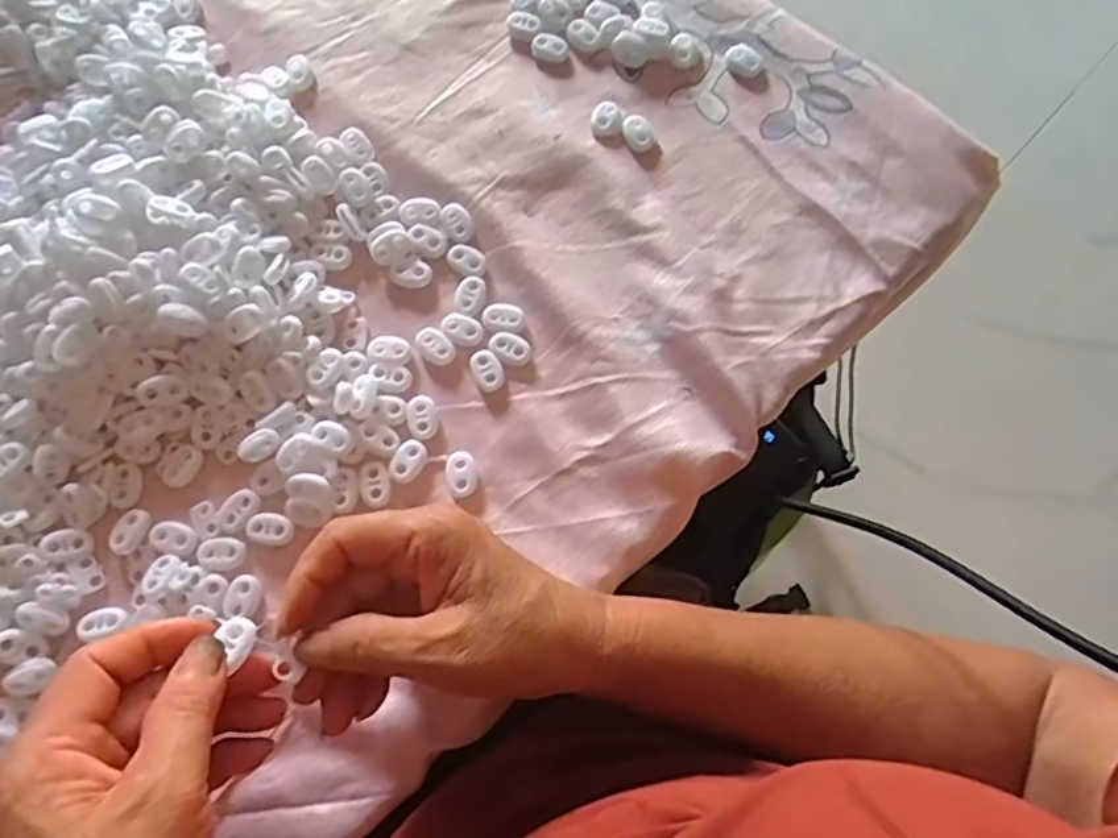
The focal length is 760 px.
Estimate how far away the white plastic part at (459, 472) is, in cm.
37.6
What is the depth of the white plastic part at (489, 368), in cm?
39.1
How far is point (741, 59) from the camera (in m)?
0.442
